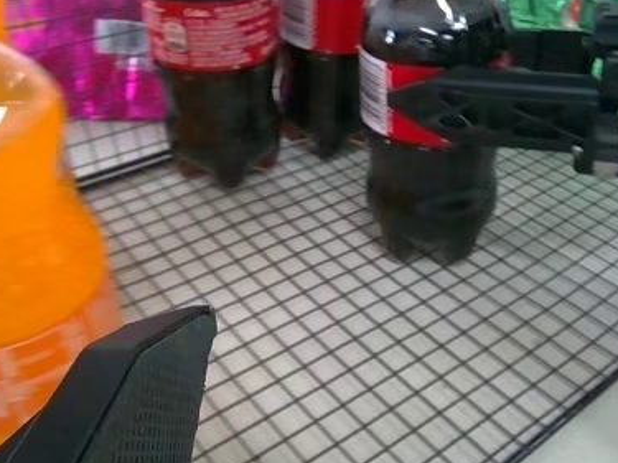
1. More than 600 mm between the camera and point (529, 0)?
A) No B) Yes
A)
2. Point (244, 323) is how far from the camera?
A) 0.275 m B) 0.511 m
A)
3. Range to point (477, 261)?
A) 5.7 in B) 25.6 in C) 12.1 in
C)
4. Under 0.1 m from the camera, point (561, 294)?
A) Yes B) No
B)
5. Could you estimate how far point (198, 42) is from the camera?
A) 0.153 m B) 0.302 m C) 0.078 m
B)
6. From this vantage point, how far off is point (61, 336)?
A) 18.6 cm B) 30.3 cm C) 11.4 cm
A)
